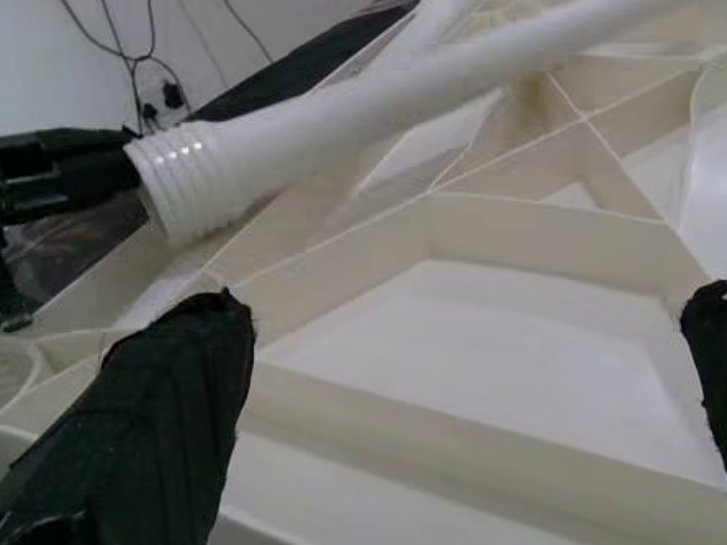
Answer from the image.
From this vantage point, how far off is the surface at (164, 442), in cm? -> Looks like 7.4cm.
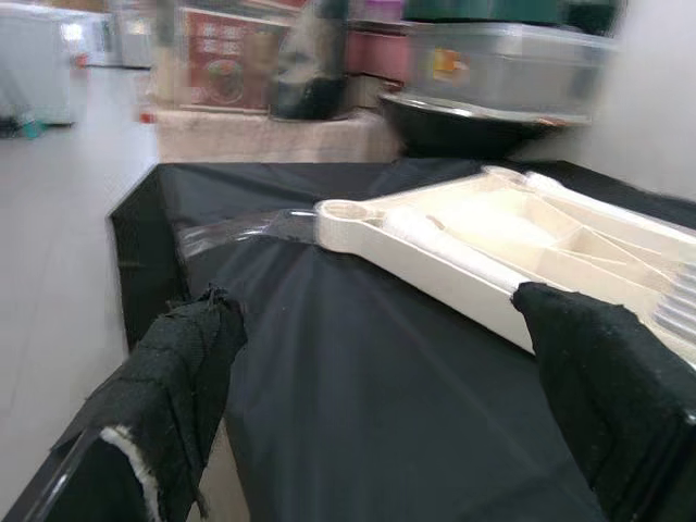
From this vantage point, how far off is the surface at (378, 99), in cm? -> Looks like 94.0cm.
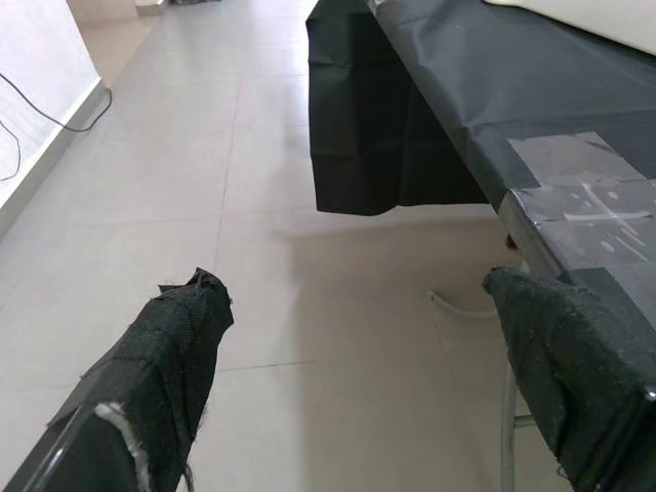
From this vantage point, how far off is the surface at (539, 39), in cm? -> Looks like 38.4cm.
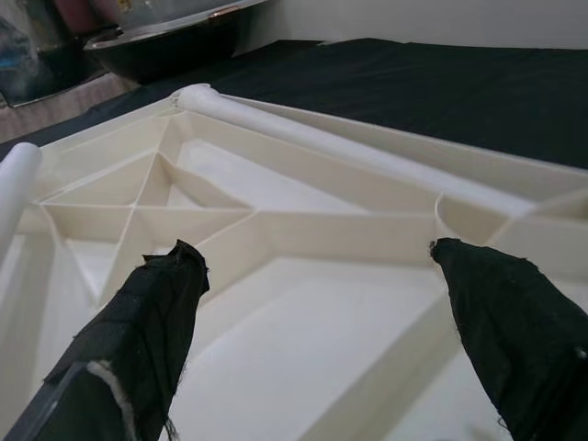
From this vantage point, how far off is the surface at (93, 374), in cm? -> Looks like 5.7cm.
